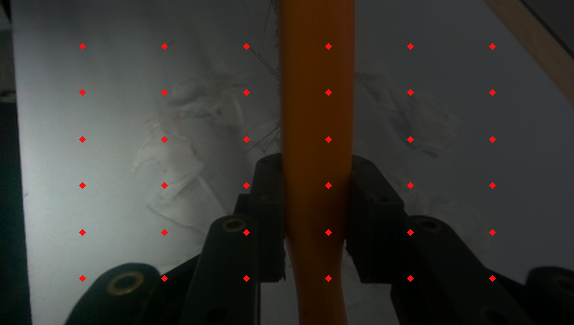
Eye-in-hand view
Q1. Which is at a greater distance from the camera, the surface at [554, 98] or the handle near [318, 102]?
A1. The surface at [554, 98]

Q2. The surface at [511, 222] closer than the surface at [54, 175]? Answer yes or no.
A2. No

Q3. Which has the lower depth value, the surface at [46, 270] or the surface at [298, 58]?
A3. The surface at [298, 58]

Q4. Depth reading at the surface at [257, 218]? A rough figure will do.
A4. Roughly 8 centimeters

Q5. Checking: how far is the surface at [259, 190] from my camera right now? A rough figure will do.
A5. Roughly 8 centimeters

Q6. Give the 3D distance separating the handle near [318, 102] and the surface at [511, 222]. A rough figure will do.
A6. Roughly 25 centimeters

